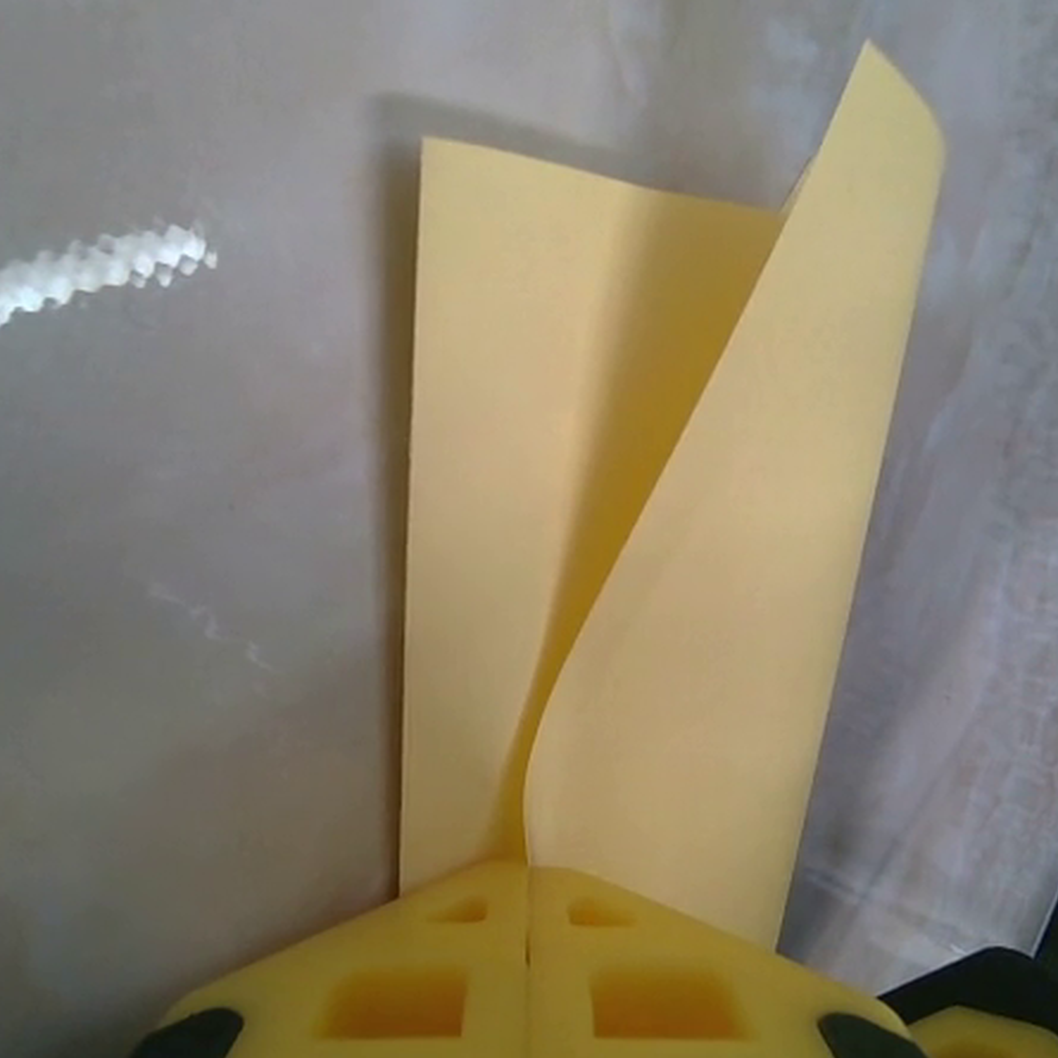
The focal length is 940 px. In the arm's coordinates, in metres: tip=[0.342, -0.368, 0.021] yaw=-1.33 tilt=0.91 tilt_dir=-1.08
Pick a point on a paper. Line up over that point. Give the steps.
Paper: at (657, 374)
Where the gripper would land: (500, 898)
Offset right in the picture ≈ 0.019 m
Offset up in the picture ≈ 0.052 m
Picture right, in the arm's axes = (cos(yaw), sin(yaw)) = (cos(-1.33), sin(-1.33)) = (0.238, -0.971)
Picture up, in the arm's axes = (-sin(yaw), cos(yaw)) = (0.971, 0.238)
Move = offset right × picture right + offset up × picture up = 0.019 × (0.238, -0.971) + 0.052 × (0.971, 0.238) = (0.055, -0.006) m
New position = tip + move = (0.342, -0.368) + (0.055, -0.006) = (0.397, -0.374) m
Length of the move = √(0.055² + (-0.006)²) = 0.055 m
Lined up before moving (within 0.02 m)? 0.055 ≥ 0.02, so no
